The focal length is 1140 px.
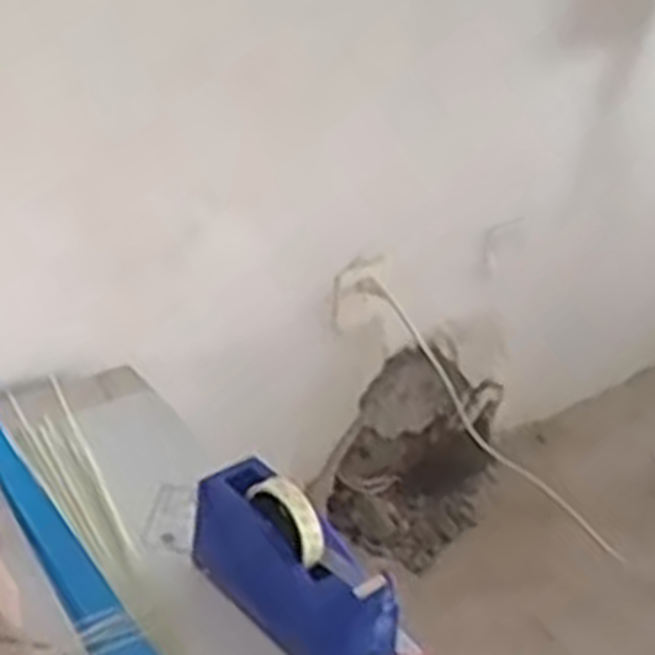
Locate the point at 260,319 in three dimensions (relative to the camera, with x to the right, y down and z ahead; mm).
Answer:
(-83, -11, 1425)

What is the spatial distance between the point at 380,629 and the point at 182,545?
0.226 metres

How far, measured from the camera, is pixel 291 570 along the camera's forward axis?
94.9cm

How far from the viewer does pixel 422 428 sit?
1.796 m

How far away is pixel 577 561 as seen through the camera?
1.642 m

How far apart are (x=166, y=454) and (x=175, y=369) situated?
162 millimetres

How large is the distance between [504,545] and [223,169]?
72.2cm

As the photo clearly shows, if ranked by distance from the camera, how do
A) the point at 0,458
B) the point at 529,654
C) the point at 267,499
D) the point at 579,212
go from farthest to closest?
the point at 579,212 > the point at 529,654 > the point at 0,458 > the point at 267,499

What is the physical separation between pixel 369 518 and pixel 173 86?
766mm

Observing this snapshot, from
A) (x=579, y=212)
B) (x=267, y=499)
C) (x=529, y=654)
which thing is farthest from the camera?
(x=579, y=212)

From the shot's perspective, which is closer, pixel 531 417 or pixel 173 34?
pixel 173 34

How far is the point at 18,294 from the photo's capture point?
4.165ft

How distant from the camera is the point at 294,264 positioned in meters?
1.431

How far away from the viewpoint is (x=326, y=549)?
0.948m

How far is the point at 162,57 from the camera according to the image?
1235mm

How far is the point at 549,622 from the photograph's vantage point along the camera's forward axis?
1592 mm

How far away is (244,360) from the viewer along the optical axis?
4.659 feet

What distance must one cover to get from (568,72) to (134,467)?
0.980 meters

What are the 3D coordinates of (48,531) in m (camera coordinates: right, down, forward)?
(-0.254, 0.185, 1.065)

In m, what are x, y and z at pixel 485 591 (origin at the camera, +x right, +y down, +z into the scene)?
(0.220, 0.366, 1.613)

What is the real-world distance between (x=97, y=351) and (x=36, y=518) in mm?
290

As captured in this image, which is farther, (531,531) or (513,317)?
(513,317)
